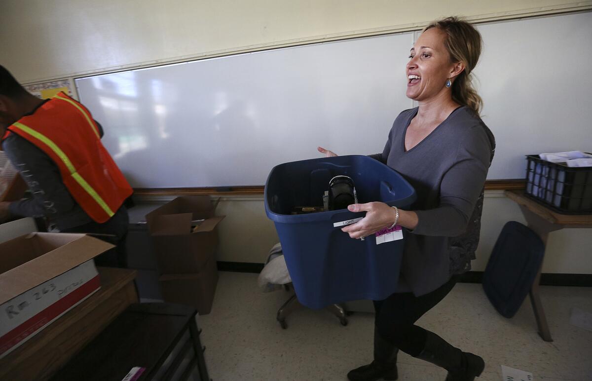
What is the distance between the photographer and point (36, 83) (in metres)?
2.33

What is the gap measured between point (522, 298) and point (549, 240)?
1.91 ft

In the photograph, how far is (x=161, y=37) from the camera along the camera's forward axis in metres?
1.98

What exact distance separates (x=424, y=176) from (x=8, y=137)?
1.64 metres

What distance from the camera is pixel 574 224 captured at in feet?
4.48

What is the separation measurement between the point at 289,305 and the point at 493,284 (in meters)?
1.42

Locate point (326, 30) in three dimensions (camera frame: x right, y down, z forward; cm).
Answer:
(20, -105, 176)

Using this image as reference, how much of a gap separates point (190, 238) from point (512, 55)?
7.63 feet

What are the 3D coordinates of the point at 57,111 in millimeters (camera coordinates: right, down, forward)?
(-1112, -370, 1250)

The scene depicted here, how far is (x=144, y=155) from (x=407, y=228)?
227 cm

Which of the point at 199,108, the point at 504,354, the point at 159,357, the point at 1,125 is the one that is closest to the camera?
the point at 159,357

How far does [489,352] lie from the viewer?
59.8 inches

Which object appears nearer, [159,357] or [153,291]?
[159,357]

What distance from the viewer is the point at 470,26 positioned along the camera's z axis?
0.89 metres

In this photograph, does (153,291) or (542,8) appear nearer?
(542,8)

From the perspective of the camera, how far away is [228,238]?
238 cm

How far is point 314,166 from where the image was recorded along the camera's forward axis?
1.21m

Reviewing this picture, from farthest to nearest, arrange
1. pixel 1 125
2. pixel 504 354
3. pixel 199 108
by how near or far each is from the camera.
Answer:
1. pixel 199 108
2. pixel 504 354
3. pixel 1 125

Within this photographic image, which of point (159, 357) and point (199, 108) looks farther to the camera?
point (199, 108)

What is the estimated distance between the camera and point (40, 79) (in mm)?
2307

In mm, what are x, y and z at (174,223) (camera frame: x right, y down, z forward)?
(-840, 227, 1848)

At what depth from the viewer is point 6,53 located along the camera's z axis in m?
2.34

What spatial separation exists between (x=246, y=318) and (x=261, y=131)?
137 centimetres
